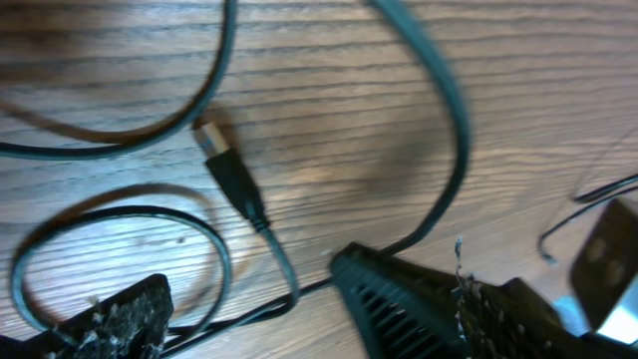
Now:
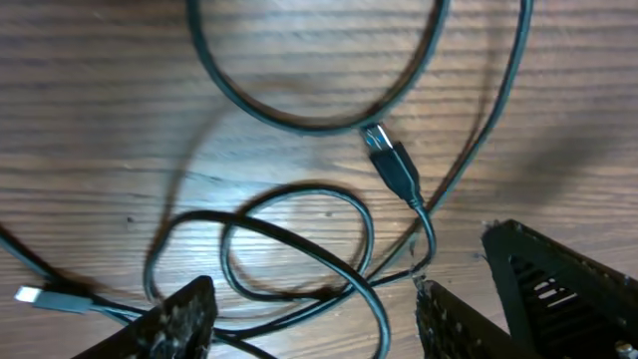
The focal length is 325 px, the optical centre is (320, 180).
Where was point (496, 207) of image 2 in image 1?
[374, 204]
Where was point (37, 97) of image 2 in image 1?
out of view
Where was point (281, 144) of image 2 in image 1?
[88, 170]
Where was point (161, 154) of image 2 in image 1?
out of view
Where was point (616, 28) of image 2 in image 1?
[446, 21]
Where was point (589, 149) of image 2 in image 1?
[449, 137]
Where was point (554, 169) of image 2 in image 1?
[421, 159]
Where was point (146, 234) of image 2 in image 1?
out of view
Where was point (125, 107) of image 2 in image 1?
out of view
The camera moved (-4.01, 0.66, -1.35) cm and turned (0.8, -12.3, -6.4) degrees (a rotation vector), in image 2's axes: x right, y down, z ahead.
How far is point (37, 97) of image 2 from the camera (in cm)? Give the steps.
Same point in image 1: out of view, so can't triangulate
Depth by eye: about 11.4 cm
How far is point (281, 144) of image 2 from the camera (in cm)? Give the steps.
Same point in image 1: (88, 170)
Lens distortion: small
Without the rotation = (88, 170) rotated by (-0.8, 12.3, 6.4) degrees = (183, 156)
Disparity in x = 183 - 281 = -98 px
Pixels from centre = 183 - 320 = -137 px
Depth = (focal length * move right - pixels from centre * move ahead) / disparity = (325 * (-4.01) - (-137) * (-1.35)) / (-98) = (-1303.25 - 184.95) / (-98) = -1488.2 / (-98) = 15.2 cm
